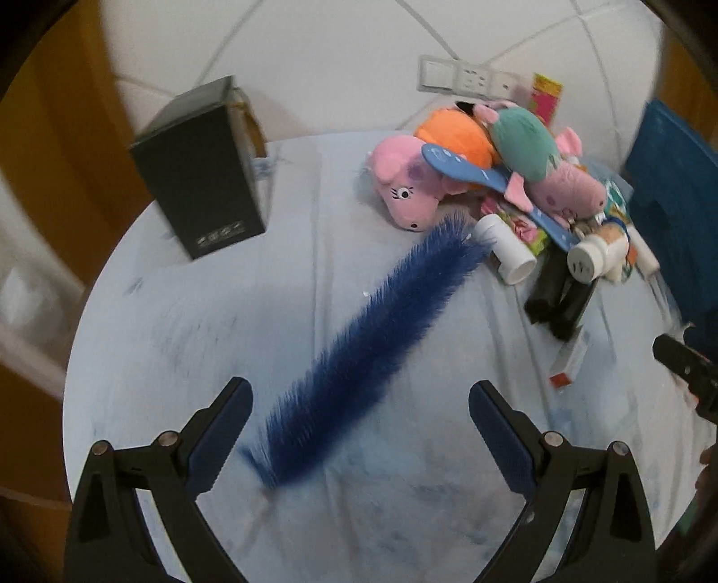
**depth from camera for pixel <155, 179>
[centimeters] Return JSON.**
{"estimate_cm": 20}

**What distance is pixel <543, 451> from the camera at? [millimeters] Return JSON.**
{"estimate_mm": 61}

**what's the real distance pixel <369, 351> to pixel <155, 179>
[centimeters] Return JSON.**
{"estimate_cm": 28}

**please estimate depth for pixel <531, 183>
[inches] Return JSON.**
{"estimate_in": 11}

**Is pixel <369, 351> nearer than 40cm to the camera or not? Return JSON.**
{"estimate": true}

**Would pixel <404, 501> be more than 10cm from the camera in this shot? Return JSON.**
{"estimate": true}

